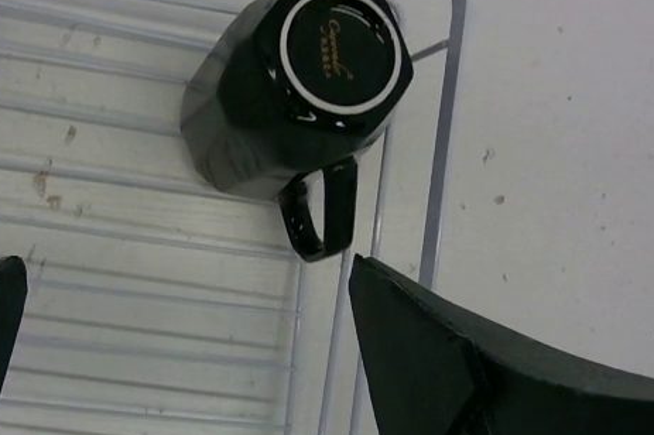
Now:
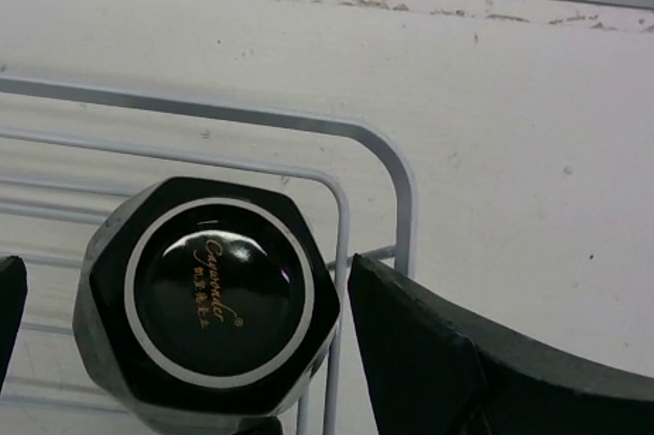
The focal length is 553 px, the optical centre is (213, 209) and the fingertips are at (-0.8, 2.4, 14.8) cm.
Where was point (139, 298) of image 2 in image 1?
[289, 52]
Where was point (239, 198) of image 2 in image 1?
out of view
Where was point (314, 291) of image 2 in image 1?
[401, 57]
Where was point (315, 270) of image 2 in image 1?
[402, 45]
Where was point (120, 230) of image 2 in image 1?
[273, 7]
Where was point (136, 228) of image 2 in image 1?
[284, 6]
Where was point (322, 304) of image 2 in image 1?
[404, 67]
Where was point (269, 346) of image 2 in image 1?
[370, 90]
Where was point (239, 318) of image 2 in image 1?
[350, 74]
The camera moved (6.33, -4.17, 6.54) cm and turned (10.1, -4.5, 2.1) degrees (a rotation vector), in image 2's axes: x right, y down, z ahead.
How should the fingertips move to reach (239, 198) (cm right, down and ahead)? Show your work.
In image 1: out of view, so can't triangulate
Estimated depth ~ 14.0 cm
Right of the camera = (x - centre x) * depth / focal length = (239 - 213) * 14.0 / 553 = 0.7 cm
Down from the camera = (y - centre y) * depth / focal length = (198 - 209) * 14.0 / 553 = -0.3 cm
Offset = (right, down, depth) - fingertips = (0.7, -0.3, 14.0) - (-0.8, 2.4, 14.8) = (1.5, -2.7, -0.8) cm
Would closing now pinch that exact spot? no
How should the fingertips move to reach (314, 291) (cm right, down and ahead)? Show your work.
In image 1: (401, 57)
Lens distortion: small
With the camera's turn undone = (401, 57) rotated by (-10.1, 4.5, -2.1) degrees = (440, 148)
Shift in y = 148 - 291 = -143 px
Pixels from centre = 148 - 209 = -61 px
Depth = (focal length * move down - pixels from centre * move ahead) / shift = (553 * (-4.17) - (-61) * 6.54) / (-143) = (-2306.01 - (-398.94)) / (-143) = -1907.07 / (-143) = 13.3 cm
Right of the camera = (x - centre x) * depth / focal length = (314 - 213) * 13.3 / 553 = 2.4 cm
Down from the camera = (y - centre y) * depth / focal length = (291 - 209) * 13.3 / 553 = 2.0 cm
Offset = (right, down, depth) - fingertips = (2.4, 2.0, 13.3) - (-0.8, 2.4, 14.8) = (3.2, -0.4, -1.5) cm
Would closing now pinch that exact spot? maybe
